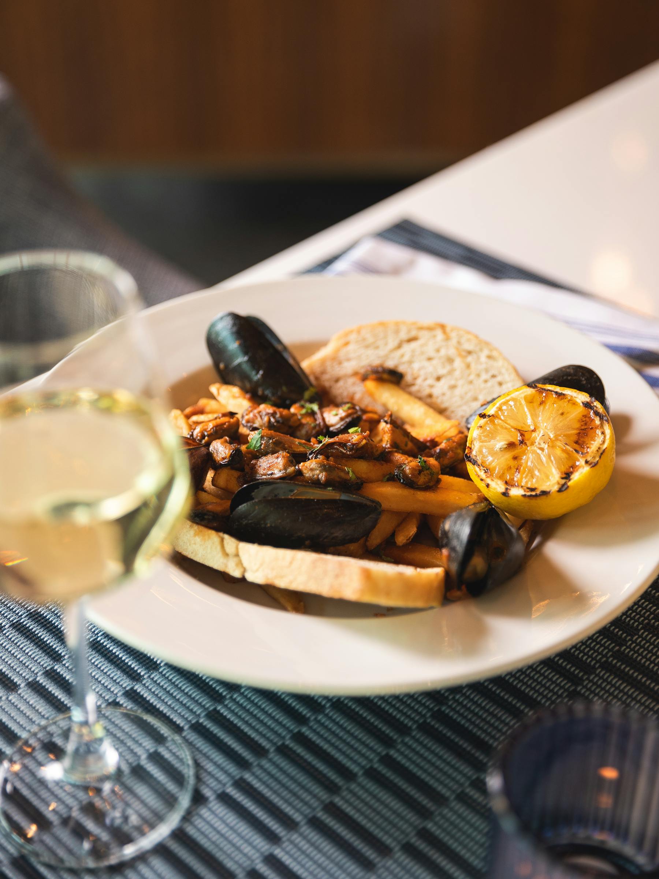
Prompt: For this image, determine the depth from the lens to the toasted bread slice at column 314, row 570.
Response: The camera is 21.5 inches from the toasted bread slice at column 314, row 570.

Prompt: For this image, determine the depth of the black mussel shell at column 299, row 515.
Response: The camera is 22.4 inches from the black mussel shell at column 299, row 515.

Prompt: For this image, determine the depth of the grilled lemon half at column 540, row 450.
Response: The camera is 23.8 inches from the grilled lemon half at column 540, row 450.

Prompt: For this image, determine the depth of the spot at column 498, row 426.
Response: The camera is 24.3 inches from the spot at column 498, row 426.

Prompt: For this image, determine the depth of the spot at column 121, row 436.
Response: The camera is 18.3 inches from the spot at column 121, row 436.

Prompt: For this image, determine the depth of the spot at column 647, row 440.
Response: The camera is 25.4 inches from the spot at column 647, row 440.

